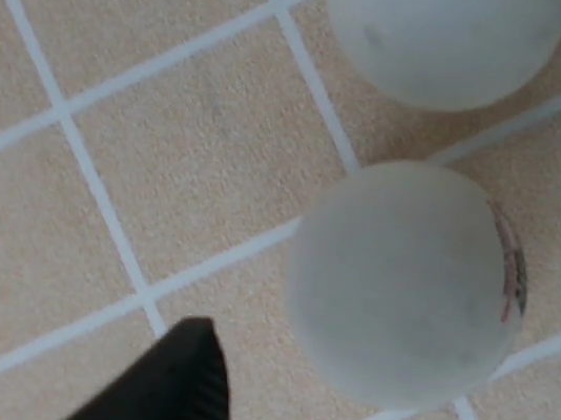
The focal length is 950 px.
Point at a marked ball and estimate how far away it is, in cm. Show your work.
Position in the image: (409, 285)
Edges: (349, 177), (464, 397)
Apparent size = √((464 − 349)² + (397 − 177)²) = 248 px
Physical size ≈ 3.8 cm
Depth = focal length × physical size / apparent size = 950 × 3.8 / 248 = 14.6 cm
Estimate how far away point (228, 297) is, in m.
0.179
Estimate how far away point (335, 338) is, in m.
0.141
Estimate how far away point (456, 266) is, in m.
0.139
